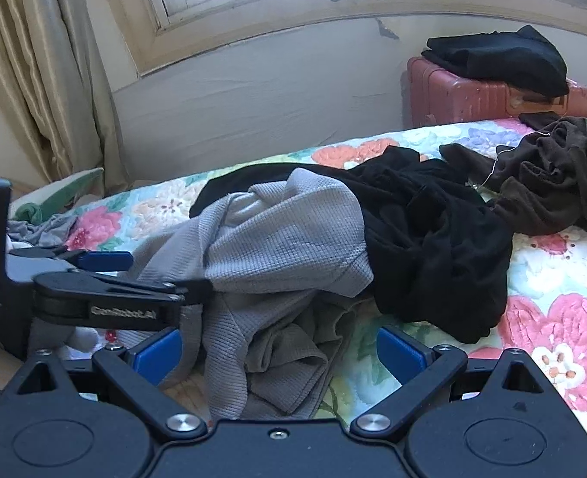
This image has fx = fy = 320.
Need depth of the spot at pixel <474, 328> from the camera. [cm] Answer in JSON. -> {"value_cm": 23.1}
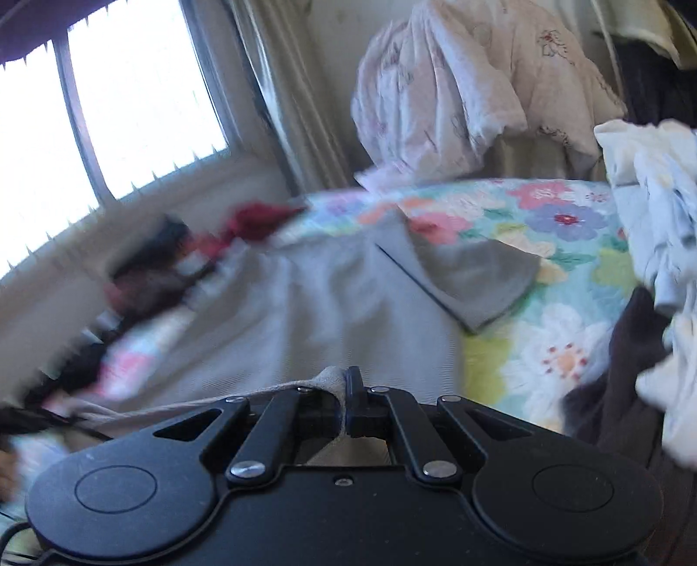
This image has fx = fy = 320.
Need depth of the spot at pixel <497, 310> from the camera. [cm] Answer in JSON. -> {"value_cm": 32.3}
